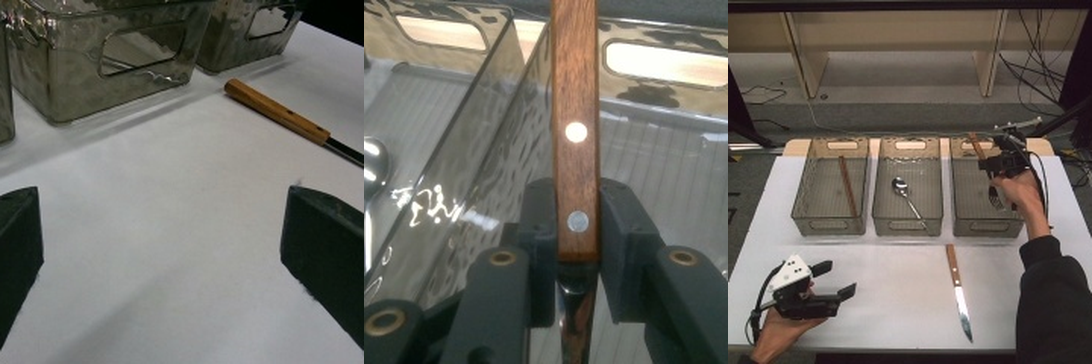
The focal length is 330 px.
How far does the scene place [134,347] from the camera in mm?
134

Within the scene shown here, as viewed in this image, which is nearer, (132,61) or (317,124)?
(132,61)

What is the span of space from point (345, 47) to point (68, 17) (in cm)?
46.0

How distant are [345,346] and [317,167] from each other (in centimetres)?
13.7

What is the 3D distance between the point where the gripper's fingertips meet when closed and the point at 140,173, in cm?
10.0

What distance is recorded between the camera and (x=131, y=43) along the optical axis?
0.227m

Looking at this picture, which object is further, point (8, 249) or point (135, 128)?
point (135, 128)

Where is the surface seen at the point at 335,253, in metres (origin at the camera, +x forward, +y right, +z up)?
(0.083, 0.036, -0.017)

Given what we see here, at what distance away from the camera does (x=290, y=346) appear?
15.5 centimetres

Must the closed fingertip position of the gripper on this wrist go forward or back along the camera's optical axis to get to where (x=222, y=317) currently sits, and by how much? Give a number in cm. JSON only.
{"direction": "forward", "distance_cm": 4.3}

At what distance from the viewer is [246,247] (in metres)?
0.190

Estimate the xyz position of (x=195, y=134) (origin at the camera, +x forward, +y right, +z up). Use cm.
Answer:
(25.8, 0.9, 3.7)

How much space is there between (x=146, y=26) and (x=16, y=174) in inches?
5.19

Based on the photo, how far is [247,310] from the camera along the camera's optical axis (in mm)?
162

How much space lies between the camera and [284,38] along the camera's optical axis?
40.1 centimetres

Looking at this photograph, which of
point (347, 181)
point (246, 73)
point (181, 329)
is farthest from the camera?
point (246, 73)

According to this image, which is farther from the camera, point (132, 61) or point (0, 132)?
point (132, 61)

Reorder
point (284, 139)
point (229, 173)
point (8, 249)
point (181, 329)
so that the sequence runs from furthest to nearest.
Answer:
point (284, 139) → point (229, 173) → point (181, 329) → point (8, 249)

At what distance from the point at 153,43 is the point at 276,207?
0.473 feet

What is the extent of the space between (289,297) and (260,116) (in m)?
0.175

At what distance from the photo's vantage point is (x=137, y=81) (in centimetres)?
25.2

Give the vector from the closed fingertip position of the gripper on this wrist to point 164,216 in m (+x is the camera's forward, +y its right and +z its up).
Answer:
(0.078, -0.005, -0.013)

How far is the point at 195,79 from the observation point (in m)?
0.323

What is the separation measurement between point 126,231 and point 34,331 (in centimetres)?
6.7

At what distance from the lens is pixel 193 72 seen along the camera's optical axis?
0.335m

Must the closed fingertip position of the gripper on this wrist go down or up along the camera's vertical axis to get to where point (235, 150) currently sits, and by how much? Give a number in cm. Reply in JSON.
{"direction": "up", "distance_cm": 3.0}

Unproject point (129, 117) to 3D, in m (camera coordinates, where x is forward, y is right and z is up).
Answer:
(0.252, -0.041, 0.050)
